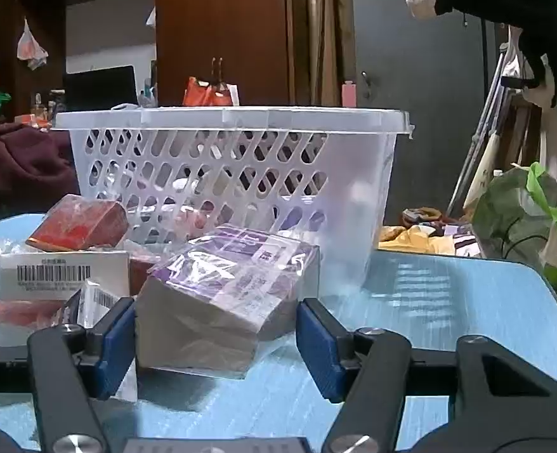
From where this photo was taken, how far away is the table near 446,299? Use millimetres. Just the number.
333
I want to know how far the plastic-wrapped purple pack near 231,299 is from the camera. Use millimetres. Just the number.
131
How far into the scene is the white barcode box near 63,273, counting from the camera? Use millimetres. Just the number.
202
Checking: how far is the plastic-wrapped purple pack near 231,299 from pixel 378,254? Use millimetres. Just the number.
316
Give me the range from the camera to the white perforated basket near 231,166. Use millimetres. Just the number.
322
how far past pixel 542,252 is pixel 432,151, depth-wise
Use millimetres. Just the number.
1716
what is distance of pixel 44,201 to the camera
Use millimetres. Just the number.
1003
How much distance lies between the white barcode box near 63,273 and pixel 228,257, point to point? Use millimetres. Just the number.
100
